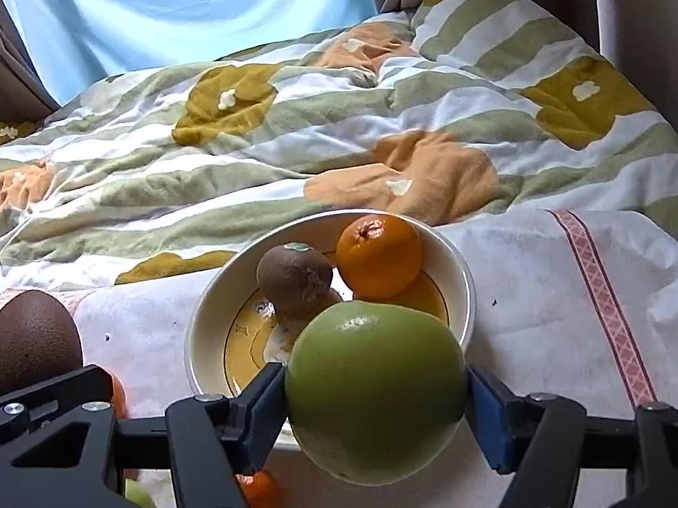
the green apple at column 377, row 380 - width - 4.4 cm
the green apple at column 377, row 380 camera distance - 11.6 cm
